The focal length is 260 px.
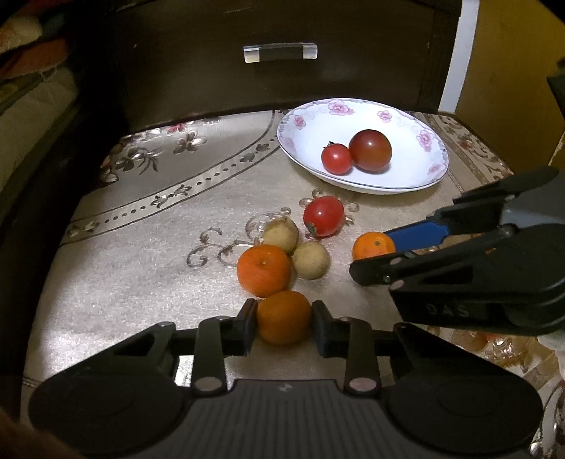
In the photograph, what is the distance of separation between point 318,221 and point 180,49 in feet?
0.88

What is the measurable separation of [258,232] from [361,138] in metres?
0.13

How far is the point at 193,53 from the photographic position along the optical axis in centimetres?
24.2

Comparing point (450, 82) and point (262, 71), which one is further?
point (450, 82)

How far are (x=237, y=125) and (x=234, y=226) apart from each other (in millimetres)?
165

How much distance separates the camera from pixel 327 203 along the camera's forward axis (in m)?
0.19

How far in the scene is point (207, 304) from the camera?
0.548 feet

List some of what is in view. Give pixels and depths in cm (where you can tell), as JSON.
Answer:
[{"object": "clear handle", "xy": [280, 53]}, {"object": "white floral plate", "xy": [418, 125], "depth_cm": 25.7}, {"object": "patterned tablecloth", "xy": [148, 247], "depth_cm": 19.6}]

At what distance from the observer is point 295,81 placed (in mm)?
297

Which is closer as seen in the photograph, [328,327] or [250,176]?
[328,327]

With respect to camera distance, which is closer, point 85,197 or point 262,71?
point 85,197

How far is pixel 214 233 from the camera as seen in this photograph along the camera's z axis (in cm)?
20.5

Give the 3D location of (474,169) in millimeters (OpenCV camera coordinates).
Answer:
(240, -96, 257)

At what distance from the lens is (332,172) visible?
231 mm

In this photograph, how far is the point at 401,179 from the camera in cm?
23.3

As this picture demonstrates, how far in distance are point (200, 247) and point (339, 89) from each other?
0.28 meters

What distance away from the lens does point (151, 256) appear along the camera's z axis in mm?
190

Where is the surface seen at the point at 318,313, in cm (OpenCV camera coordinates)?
(1.7, 3.3, 12.6)
